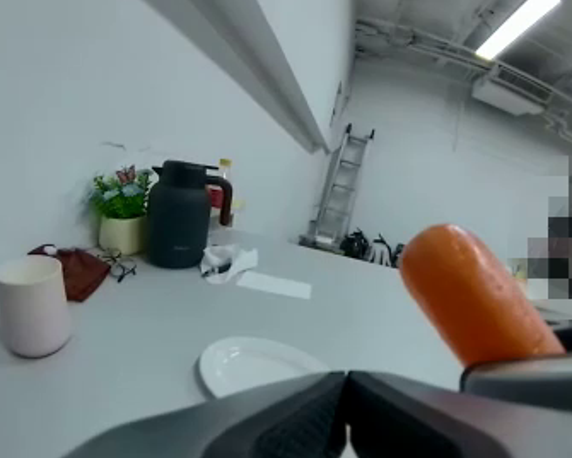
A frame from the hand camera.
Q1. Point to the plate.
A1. (255,363)

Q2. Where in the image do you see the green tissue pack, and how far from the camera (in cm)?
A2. Can't see any green tissue pack

